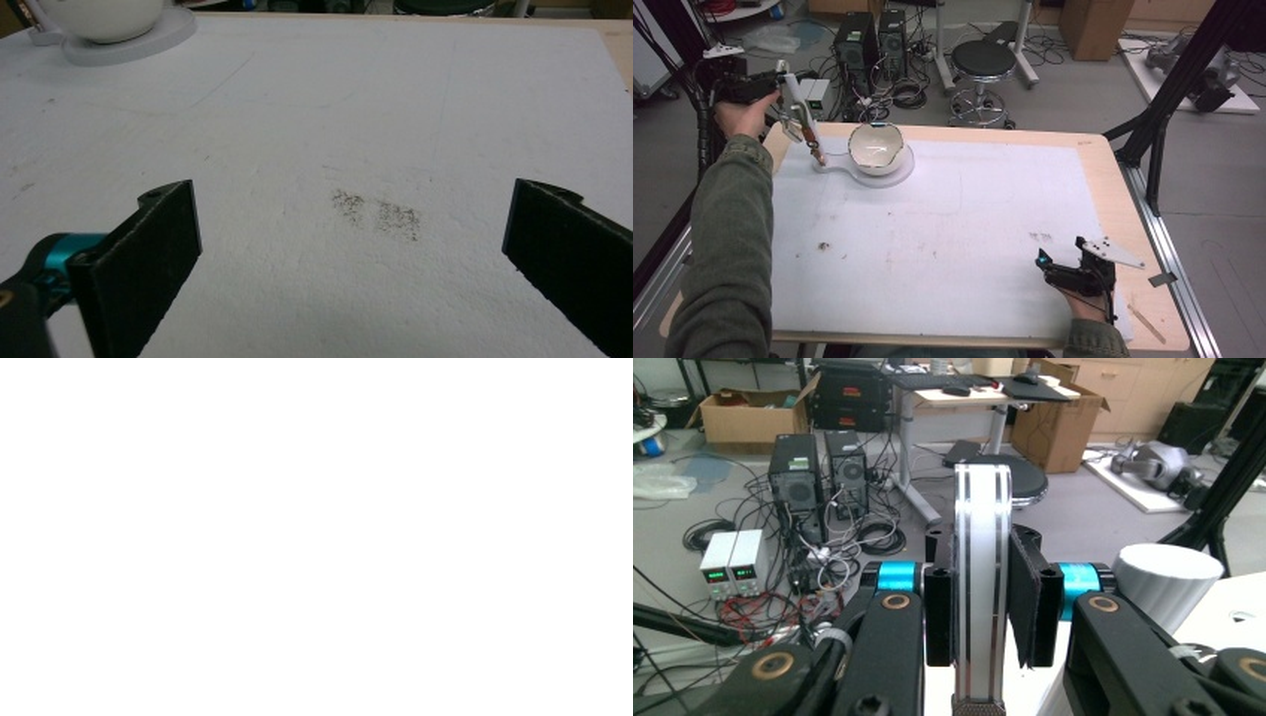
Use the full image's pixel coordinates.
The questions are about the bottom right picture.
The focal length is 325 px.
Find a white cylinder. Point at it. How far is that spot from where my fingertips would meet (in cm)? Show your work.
Where the fingertips would meet: at (977, 558), depth ≈ 11.4 cm
White cylinder: at (1166, 575), depth ≈ 7.1 cm
Ahead = object depth − fingertip depth = 7.1 − 11.4 = -4.3 cm
Right of the fingertips ≈ 3.8 cm
Down from the fingertips ≈ 0.1 cm
Straight-line distance = √(ahead² + right² + down²) = √((-4.3)² + 3.8² + 0.1²) = 5.7 cm
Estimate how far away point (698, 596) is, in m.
1.18
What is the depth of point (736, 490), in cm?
175.1
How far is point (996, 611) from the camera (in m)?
0.08
